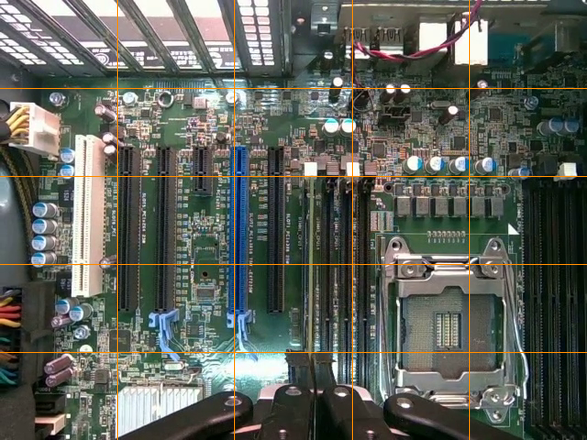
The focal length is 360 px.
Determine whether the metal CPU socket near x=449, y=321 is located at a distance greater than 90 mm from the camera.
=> yep
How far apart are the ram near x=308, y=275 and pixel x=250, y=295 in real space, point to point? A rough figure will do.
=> roughly 34 mm
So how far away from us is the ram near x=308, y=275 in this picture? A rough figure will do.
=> roughly 200 mm
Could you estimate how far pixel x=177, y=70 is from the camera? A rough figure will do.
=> roughly 199 mm
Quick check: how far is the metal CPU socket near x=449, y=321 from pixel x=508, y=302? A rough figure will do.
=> roughly 34 mm
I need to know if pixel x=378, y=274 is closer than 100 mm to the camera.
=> nope
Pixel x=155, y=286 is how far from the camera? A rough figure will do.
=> roughly 200 mm
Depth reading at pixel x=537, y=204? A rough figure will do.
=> roughly 202 mm
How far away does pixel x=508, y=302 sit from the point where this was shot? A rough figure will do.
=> roughly 199 mm
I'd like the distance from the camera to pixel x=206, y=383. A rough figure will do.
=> roughly 200 mm
